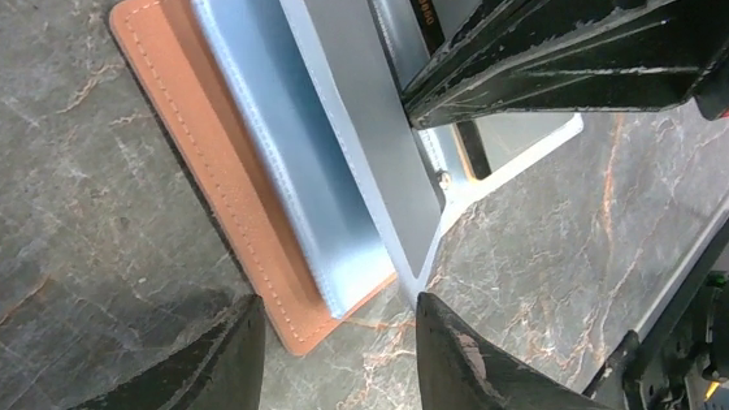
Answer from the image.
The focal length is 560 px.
Question: On which side, left or right, of the fingers is the open card holder located at <221, 171>?
Answer: Left for the open card holder located at <221, 171>.

Question: Along the tool's pointing axis, how far past the tip is the open card holder located at <221, 171>?
Answer: 2.7 cm forward.

